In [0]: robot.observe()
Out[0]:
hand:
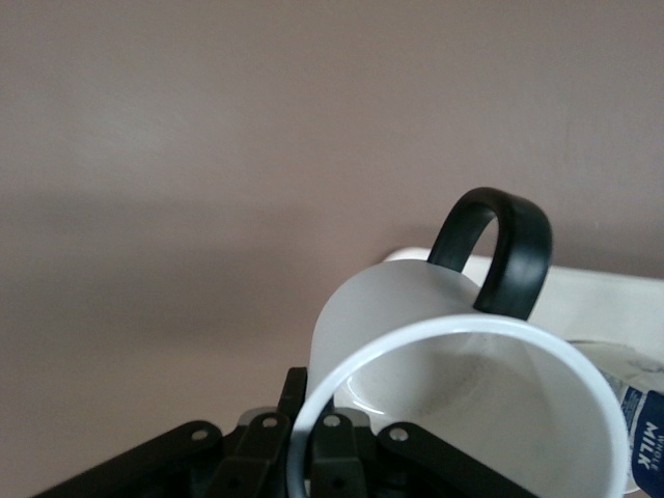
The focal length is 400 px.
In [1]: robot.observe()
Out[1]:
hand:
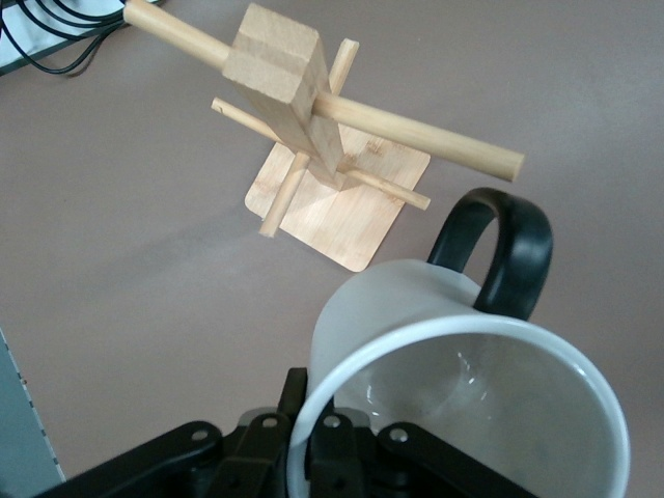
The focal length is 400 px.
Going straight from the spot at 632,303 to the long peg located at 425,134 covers 45 cm.
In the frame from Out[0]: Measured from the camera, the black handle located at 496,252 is 11 cm away.
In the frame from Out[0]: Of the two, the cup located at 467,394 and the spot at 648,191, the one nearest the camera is the cup located at 467,394.
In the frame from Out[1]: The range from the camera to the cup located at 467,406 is 18 cm.
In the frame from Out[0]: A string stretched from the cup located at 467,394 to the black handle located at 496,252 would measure 9 cm.
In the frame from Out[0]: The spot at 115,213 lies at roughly 36 cm from the camera.
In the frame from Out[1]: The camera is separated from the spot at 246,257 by 48 cm.
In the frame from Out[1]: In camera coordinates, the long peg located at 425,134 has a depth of 14 cm.
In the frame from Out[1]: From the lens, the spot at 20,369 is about 51 cm away.
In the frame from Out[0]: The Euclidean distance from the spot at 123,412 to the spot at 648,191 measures 53 cm.
